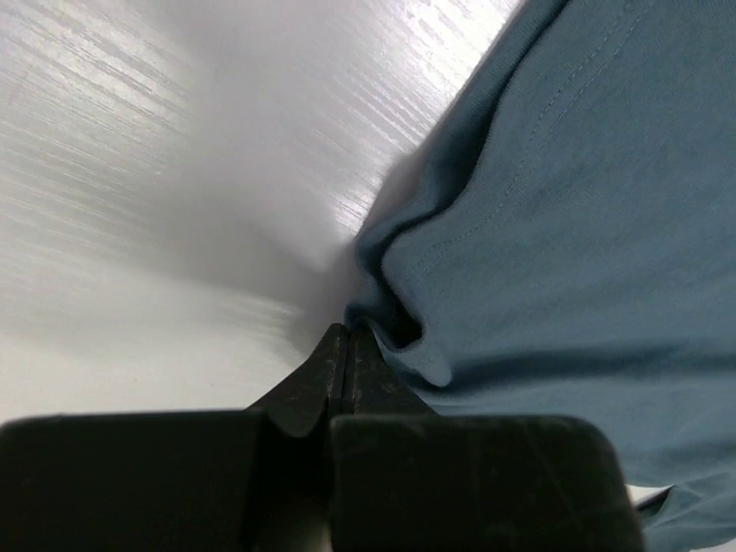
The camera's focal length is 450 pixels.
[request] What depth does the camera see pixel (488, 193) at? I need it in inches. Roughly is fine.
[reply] 5 inches
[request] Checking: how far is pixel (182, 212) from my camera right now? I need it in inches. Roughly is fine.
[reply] 5 inches
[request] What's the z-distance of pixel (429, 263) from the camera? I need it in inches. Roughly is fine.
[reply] 6 inches
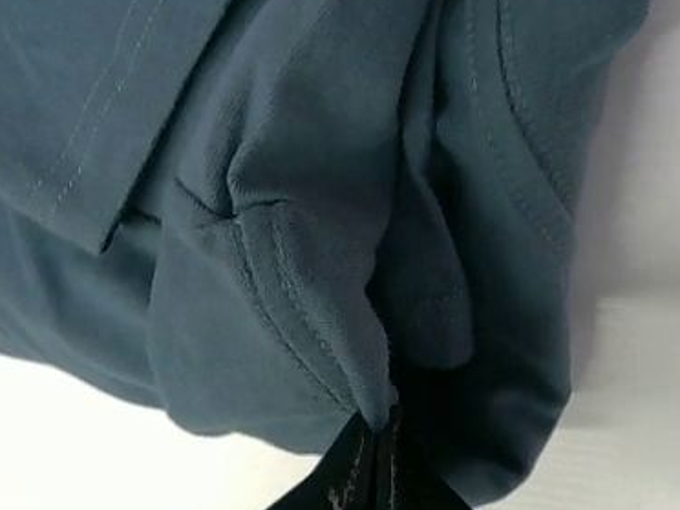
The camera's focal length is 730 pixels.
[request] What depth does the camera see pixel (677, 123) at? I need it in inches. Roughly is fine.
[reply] 5 inches
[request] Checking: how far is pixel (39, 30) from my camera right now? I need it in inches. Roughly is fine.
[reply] 7 inches
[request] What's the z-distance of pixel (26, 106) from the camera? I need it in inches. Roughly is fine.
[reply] 7 inches
